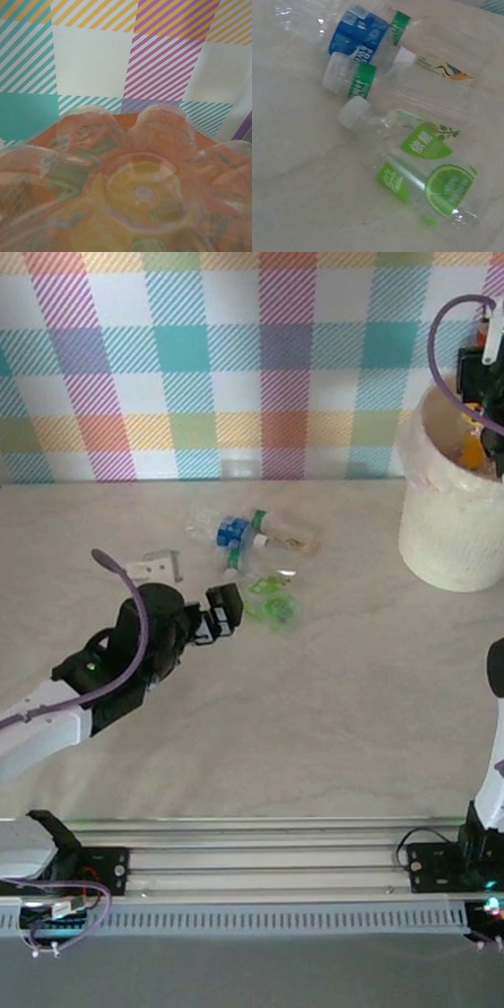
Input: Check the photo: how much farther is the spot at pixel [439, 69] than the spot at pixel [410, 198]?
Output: approximately 3.7 inches
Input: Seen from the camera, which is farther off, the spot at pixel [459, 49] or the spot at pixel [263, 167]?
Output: the spot at pixel [459, 49]
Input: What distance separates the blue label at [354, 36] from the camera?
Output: approximately 14.1 inches
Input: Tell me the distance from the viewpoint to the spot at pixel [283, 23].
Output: approximately 16.1 inches
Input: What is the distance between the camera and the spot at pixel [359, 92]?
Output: approximately 13.8 inches
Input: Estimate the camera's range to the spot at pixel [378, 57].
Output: approximately 14.5 inches
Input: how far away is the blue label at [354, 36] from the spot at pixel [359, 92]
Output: approximately 2.4 inches
